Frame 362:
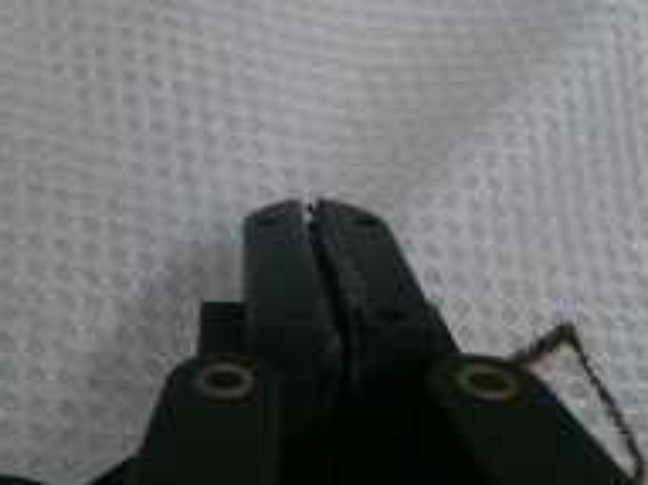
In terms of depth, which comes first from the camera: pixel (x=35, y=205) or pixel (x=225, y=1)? pixel (x=35, y=205)
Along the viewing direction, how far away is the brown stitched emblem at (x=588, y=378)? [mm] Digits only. 123
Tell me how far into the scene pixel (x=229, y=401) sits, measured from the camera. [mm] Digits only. 67
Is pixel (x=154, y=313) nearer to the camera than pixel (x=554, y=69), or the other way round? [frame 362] pixel (x=154, y=313)
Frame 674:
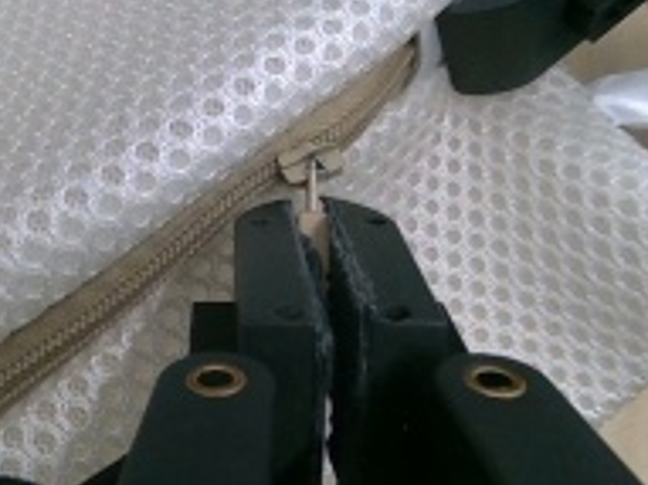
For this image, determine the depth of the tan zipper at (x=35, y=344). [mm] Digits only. 84
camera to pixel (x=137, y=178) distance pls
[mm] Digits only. 89
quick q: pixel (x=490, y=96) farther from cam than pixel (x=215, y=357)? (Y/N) Y
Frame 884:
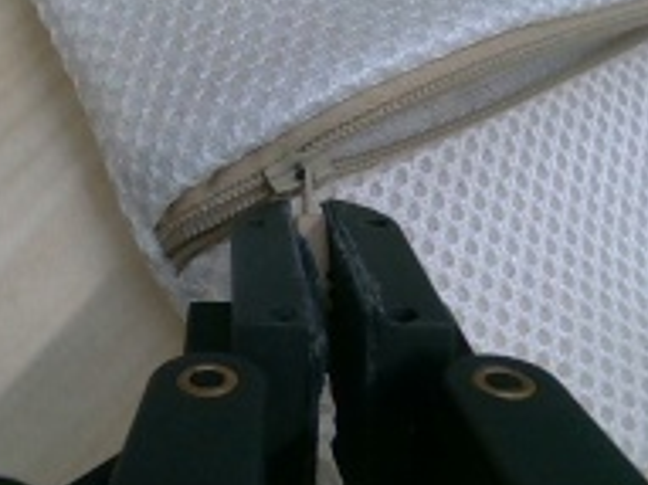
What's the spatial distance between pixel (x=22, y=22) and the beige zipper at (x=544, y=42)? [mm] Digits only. 96
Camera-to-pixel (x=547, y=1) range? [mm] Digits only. 122
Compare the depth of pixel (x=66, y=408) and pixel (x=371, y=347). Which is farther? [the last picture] pixel (x=66, y=408)
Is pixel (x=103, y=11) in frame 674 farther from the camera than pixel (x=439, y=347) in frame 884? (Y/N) Y
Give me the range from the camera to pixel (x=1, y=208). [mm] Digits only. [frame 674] 91
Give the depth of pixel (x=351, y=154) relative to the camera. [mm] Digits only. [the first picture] 129
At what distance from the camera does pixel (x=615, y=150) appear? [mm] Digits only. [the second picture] 133
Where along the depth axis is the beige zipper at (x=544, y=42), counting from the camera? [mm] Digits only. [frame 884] 128
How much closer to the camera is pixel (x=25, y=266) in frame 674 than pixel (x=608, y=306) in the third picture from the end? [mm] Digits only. 38
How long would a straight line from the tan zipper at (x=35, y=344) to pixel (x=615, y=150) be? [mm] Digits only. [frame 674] 101
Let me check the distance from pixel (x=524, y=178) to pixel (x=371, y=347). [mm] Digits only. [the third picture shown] 67
